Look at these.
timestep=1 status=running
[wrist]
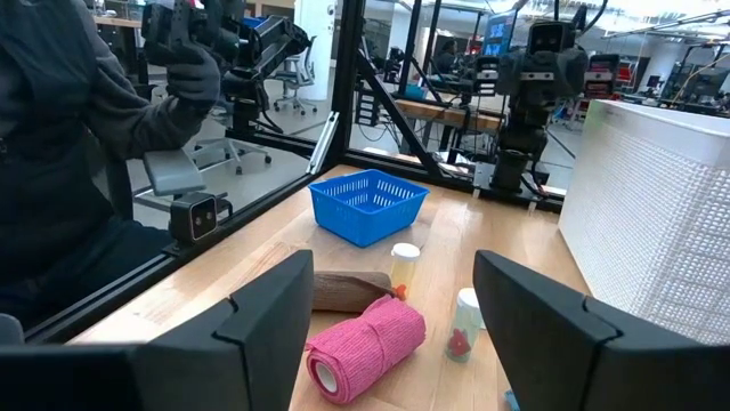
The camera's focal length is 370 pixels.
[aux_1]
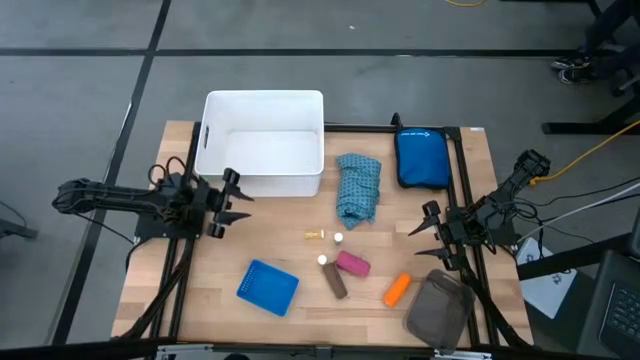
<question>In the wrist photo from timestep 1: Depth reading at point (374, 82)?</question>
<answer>~74.8 cm</answer>
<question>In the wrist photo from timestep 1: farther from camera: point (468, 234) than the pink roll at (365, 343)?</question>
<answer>yes</answer>
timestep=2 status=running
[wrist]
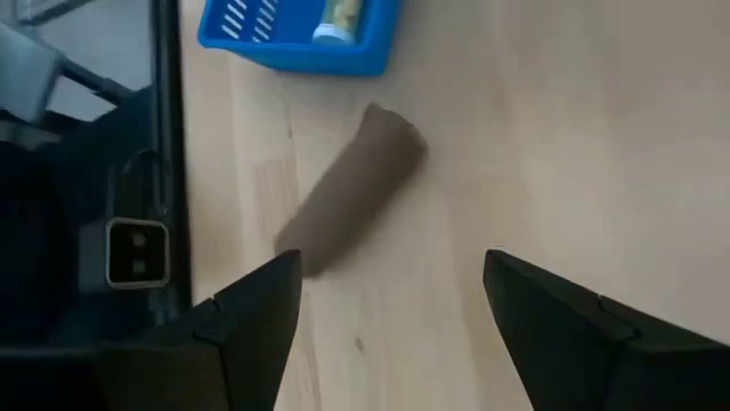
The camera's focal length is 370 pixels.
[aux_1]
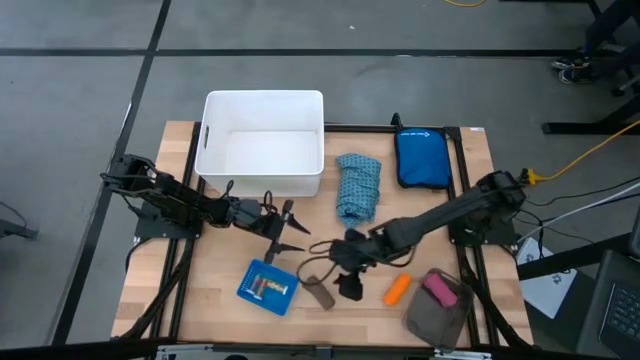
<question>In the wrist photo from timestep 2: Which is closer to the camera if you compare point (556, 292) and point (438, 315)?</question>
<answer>point (556, 292)</answer>
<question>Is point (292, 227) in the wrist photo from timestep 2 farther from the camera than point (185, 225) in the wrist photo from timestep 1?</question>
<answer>no</answer>
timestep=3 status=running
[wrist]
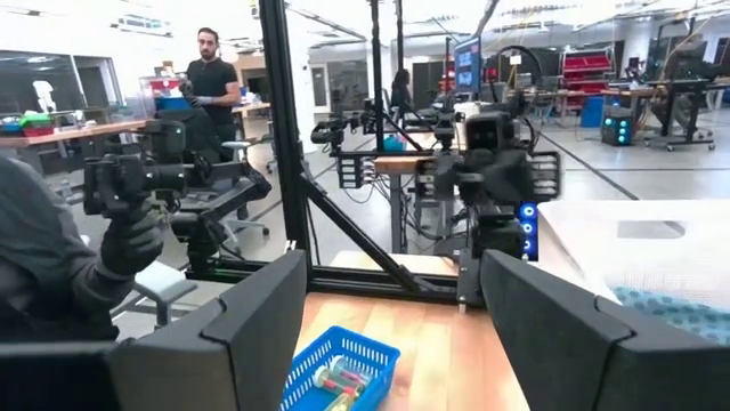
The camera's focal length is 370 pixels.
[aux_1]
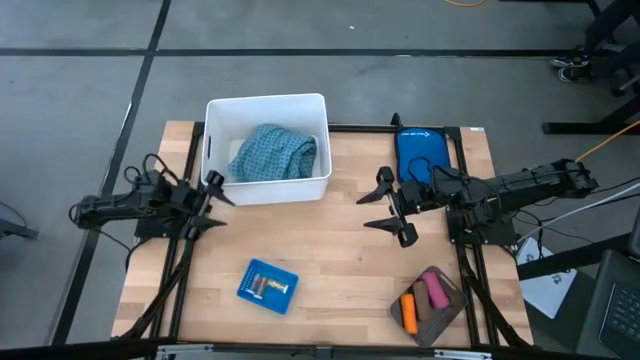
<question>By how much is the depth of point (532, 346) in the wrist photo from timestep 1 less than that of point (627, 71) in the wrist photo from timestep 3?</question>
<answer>481.9 cm</answer>
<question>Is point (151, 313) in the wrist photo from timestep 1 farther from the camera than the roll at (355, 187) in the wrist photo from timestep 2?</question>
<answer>yes</answer>
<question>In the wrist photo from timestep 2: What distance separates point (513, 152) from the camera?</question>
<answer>~21.1 cm</answer>
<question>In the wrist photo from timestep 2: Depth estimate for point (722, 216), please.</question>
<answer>~17.6 cm</answer>
